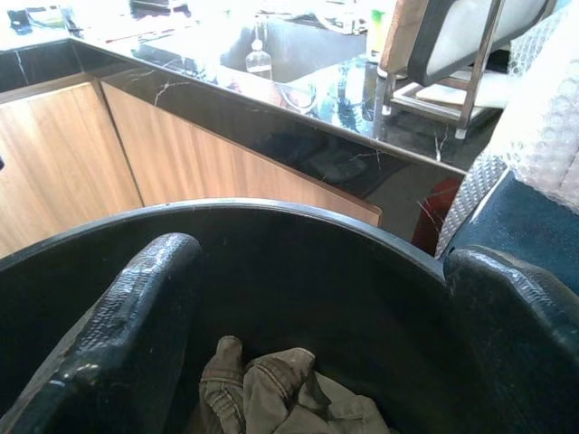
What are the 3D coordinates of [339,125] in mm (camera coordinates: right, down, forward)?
(66, -126, 504)

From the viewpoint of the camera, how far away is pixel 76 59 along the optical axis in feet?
3.611

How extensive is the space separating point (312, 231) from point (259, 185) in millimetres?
528

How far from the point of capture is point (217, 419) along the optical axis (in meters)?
0.266

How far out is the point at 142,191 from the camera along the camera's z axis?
1356 millimetres

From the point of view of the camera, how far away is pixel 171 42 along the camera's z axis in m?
1.035

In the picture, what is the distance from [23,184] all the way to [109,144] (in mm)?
289

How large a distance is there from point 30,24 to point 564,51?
5.023 ft

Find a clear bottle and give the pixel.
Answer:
(260, 61)

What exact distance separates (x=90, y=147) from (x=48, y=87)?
0.223m

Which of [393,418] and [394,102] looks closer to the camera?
[393,418]

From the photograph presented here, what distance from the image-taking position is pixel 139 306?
6.4cm

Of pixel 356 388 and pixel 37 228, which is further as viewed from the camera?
pixel 37 228

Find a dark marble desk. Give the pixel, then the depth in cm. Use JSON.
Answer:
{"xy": [298, 117], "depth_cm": 54.7}

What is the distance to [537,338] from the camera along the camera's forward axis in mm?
66

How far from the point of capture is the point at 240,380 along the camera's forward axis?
27.6cm

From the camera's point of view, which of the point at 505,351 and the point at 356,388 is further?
the point at 356,388

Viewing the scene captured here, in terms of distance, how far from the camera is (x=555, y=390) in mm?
61

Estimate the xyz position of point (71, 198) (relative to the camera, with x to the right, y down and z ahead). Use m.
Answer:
(-0.767, -0.064, 1.273)
